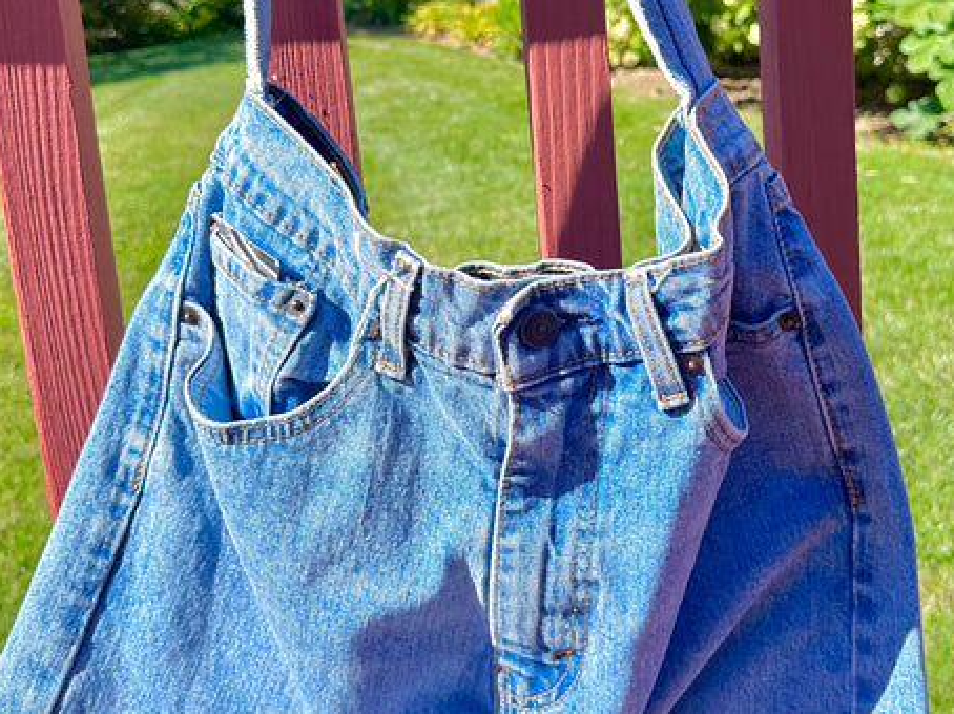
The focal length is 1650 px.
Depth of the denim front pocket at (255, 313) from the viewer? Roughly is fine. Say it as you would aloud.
Sixty-three centimetres

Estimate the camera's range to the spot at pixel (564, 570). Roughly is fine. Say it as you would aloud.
Sixty-three centimetres

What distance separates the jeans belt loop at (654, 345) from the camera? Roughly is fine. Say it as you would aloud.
Sixty centimetres

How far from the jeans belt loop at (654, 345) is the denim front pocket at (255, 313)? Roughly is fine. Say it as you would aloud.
Fifteen centimetres

